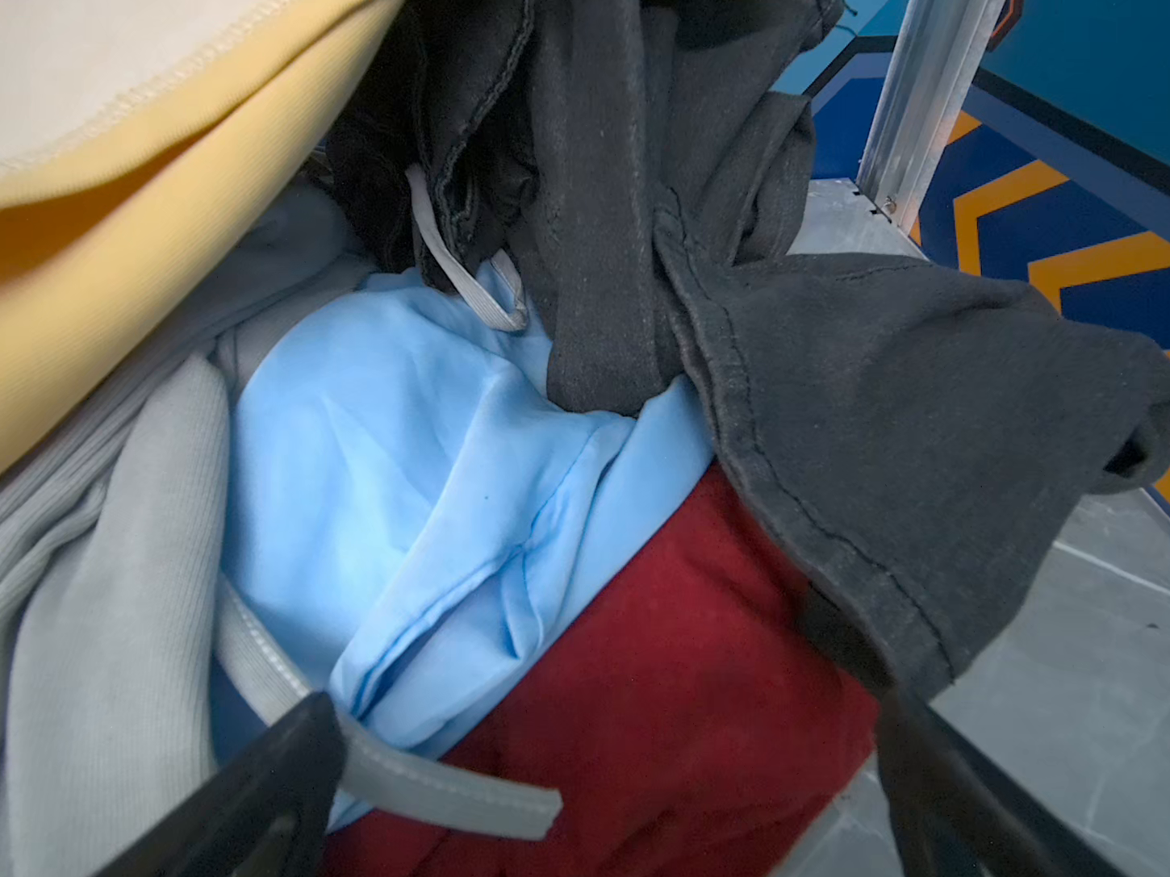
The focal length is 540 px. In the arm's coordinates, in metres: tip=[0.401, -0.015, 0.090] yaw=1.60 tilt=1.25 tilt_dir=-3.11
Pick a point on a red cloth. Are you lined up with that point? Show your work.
Red cloth: pixel (698, 733)
Spot straight below the gripper: (603, 775)
Offset right in the picture ≈ 0.022 m
Offset up in the picture ≈ 0.009 m
Picture right, in the arm's axes = (cos(yaw), sin(yaw)) = (cos(1.60), sin(1.60)) = (-0.029, 1.000)
Picture up, in the arm's axes = (-sin(yaw), cos(yaw)) = (-1.000, -0.029)
Move = offset right × picture right + offset up × picture up = 0.022 × (-0.029, 1.000) + 0.009 × (-1.000, -0.029) = (-0.010, 0.022) m
Goal = tip + move = (0.401, -0.015) + (-0.010, 0.022) = (0.391, 0.007) m
Length of the move = √((-0.010)² + 0.022²) = 0.024 m
Lined up (within 0.02 m)? 0.024 ≥ 0.02, so no
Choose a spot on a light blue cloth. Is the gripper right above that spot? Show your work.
Light blue cloth: pixel (440, 511)
Spot straight below the gripper: (603, 775)
Offset right in the picture ≈ -0.036 m
Offset up in the picture ≈ 0.040 m
Picture right, in the arm's axes = (cos(yaw), sin(yaw)) = (cos(1.60), sin(1.60)) = (-0.029, 1.000)
Picture up, in the arm's axes = (-sin(yaw), cos(yaw)) = (-1.000, -0.029)
Move = offset right × picture right + offset up × picture up = -0.036 × (-0.029, 1.000) + 0.040 × (-1.000, -0.029) = (-0.039, -0.037) m
Goal = tip + move = (0.401, -0.015) + (-0.039, -0.037) = (0.362, -0.052) m
Length of the move = √((-0.039)² + (-0.037)²) = 0.054 m
Lined up (within 0.02 m)? 0.054 ≥ 0.02, so no
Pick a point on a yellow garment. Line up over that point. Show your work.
Yellow garment: pixel (25, 252)
Spot straight below the gripper: (603, 775)
Offset right in the picture ≈ -0.120 m
Offset up in the picture ≈ 0.073 m
Picture right, in the arm's axes = (cos(yaw), sin(yaw)) = (cos(1.60), sin(1.60)) = (-0.029, 1.000)
Picture up, in the arm's axes = (-sin(yaw), cos(yaw)) = (-1.000, -0.029)
Move = offset right × picture right + offset up × picture up = -0.120 × (-0.029, 1.000) + 0.073 × (-1.000, -0.029) = (-0.070, -0.122) m
Goal = tip + move = (0.401, -0.015) + (-0.070, -0.122) = (0.331, -0.137) m
Length of the move = √((-0.070)² + (-0.122)²) = 0.141 m
Already lined up (within 0.02 m)? 0.141 ≥ 0.02, so no
